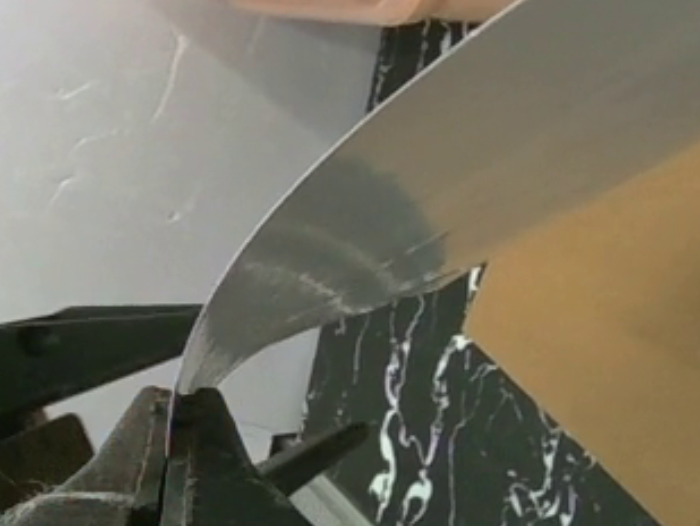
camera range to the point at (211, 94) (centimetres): 66
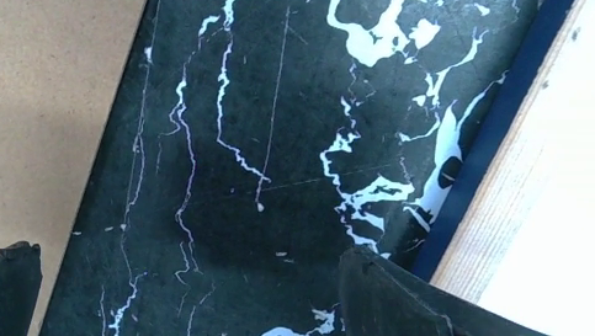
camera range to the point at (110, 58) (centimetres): 16
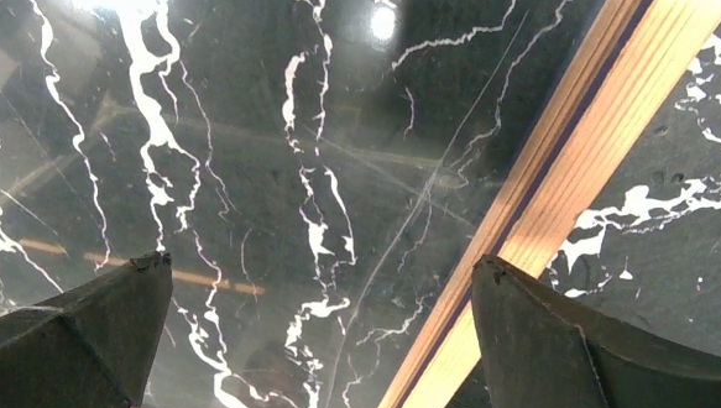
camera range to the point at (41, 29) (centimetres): 18
